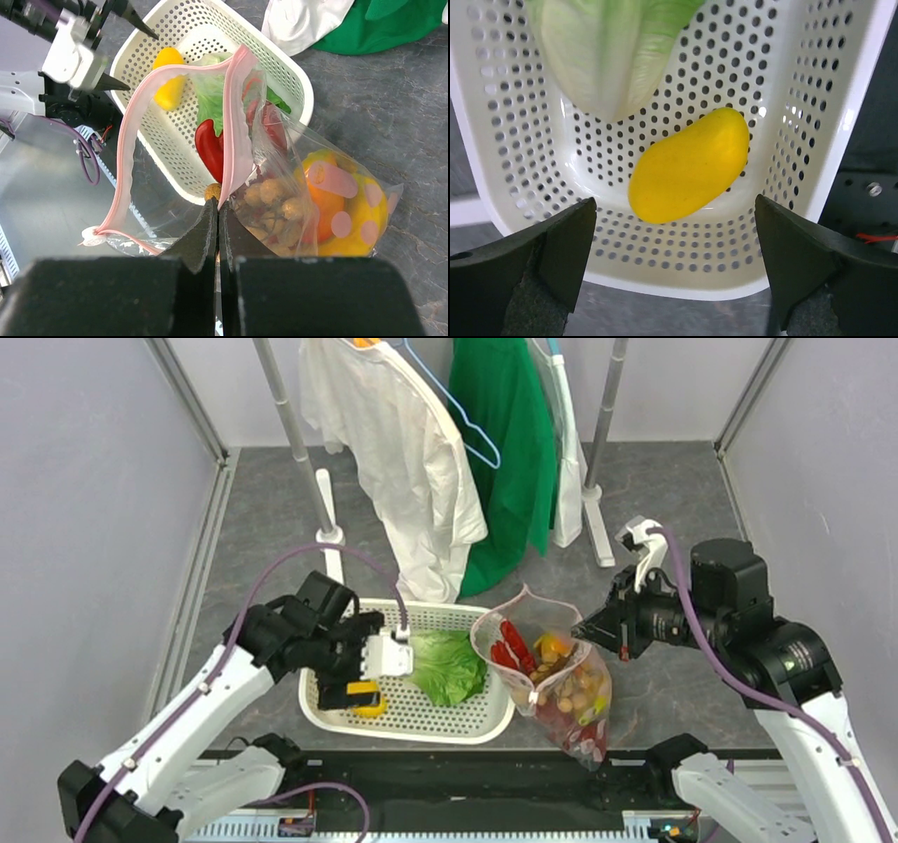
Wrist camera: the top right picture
How distant is the white basket at pixel (x=845, y=106) from the gripper fingertips? I need it in inches. Answer: 4.1
How distant is the yellow lemon at pixel (x=689, y=165) from the gripper fingertips? I need it in inches. Answer: 2.4
